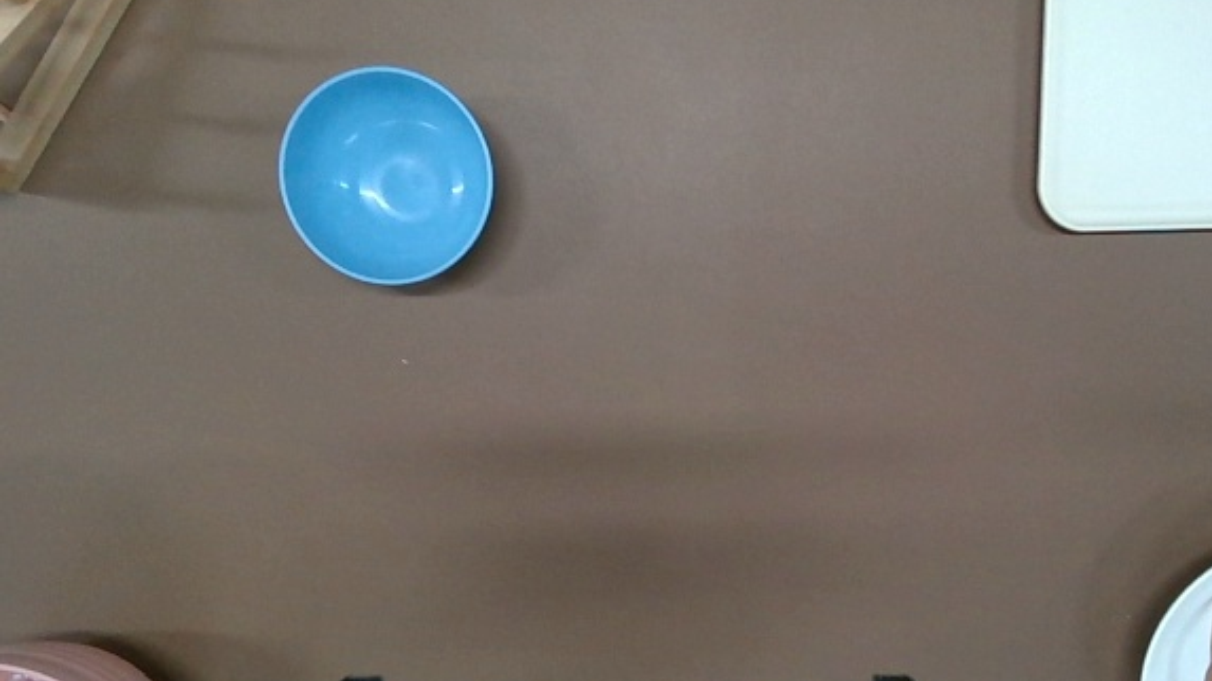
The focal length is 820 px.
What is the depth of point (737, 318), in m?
0.585
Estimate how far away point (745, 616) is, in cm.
62.0
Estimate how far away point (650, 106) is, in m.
0.560
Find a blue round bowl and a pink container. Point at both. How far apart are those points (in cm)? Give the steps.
Blue round bowl: at (383, 161), depth ≈ 55.4 cm
Pink container: at (100, 679), depth ≈ 55.0 cm
Gap across the image ≈ 40.0 cm
Depth gap = 55.4 − 55.0 = 0.4 cm
Total distance = √(gap across the image² + depth gap²) = √(40.0² + 0.4²) = 40.0 cm
